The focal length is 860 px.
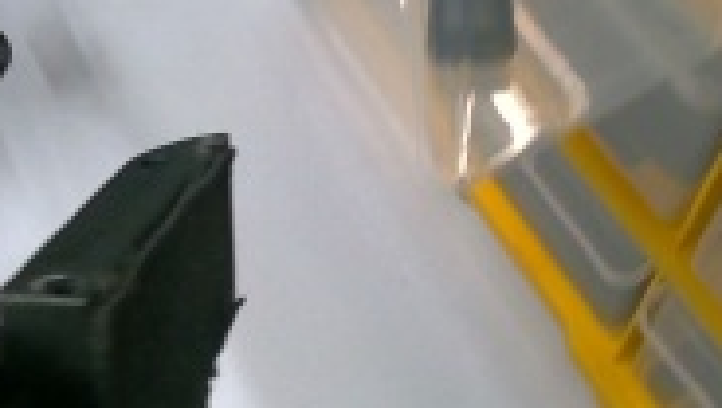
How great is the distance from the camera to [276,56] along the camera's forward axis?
0.453 meters

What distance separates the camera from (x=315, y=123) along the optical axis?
43.0cm

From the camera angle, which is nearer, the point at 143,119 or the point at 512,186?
the point at 512,186

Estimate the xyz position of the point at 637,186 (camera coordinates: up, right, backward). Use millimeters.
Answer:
(6, 85, -257)

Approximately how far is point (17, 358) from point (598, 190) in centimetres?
22.8

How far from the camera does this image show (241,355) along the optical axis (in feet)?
1.224

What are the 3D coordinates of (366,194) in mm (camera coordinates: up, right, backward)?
(5, 4, -408)

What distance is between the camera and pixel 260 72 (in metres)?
0.449

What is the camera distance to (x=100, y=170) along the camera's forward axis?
0.424 m

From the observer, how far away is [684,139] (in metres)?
0.220

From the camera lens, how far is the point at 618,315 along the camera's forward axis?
0.321 meters

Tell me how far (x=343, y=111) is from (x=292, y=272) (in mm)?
91

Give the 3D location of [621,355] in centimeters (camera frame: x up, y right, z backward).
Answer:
(-5.8, 10.1, -32.9)

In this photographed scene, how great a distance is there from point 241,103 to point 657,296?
0.813 feet

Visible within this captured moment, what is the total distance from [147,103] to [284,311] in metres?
0.139

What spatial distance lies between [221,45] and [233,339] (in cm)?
16.6

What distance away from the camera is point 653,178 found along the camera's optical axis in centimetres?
24.4

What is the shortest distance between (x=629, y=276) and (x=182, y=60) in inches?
10.90

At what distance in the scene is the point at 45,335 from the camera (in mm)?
69
